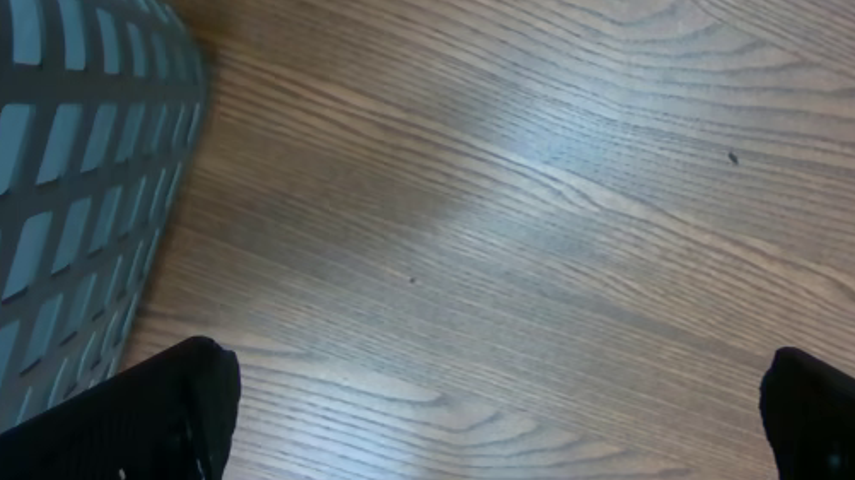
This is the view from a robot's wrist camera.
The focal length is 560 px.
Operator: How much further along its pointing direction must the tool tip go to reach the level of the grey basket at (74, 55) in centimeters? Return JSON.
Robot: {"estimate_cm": 8.8}
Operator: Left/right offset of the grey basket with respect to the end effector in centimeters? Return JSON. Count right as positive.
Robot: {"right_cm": -12.3}
